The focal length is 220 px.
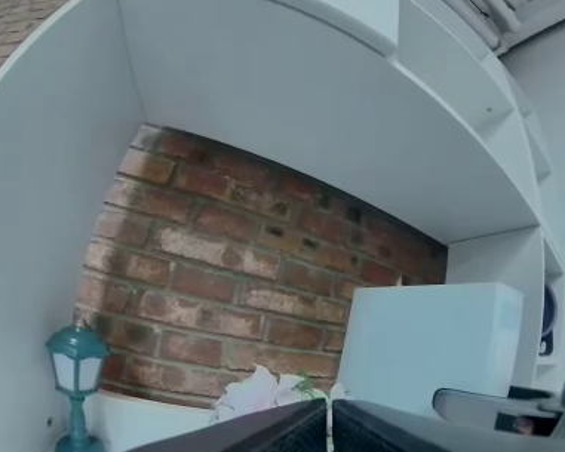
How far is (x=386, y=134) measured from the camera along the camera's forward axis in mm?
279

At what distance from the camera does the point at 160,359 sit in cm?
32.9

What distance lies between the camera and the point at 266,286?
415 millimetres

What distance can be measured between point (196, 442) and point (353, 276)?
463 millimetres

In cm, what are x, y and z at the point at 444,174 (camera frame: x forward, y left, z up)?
(29.4, -23.9, 9.2)

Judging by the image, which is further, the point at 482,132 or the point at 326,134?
the point at 482,132

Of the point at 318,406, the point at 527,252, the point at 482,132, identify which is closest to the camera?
the point at 318,406

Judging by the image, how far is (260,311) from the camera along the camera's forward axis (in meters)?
0.398

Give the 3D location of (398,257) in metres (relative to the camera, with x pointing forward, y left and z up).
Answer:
(0.524, -0.296, -0.071)

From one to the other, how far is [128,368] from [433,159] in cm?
58.8

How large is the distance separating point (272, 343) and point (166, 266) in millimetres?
237

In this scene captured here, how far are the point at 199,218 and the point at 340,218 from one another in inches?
11.49

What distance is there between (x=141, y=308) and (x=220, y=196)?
0.244 metres

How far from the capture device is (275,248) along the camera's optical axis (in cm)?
44.0

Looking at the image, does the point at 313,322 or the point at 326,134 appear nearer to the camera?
the point at 326,134

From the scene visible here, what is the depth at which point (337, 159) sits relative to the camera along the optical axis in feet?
1.184

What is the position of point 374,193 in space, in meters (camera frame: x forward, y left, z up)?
(0.412, -0.172, 0.068)

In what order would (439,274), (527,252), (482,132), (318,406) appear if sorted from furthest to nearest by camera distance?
(439,274), (482,132), (527,252), (318,406)

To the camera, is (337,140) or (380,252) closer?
(337,140)

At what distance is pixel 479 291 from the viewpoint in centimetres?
15.3

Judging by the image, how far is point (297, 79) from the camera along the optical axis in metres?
0.252

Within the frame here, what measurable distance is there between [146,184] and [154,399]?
382 mm

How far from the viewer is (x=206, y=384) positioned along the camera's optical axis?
33.3cm
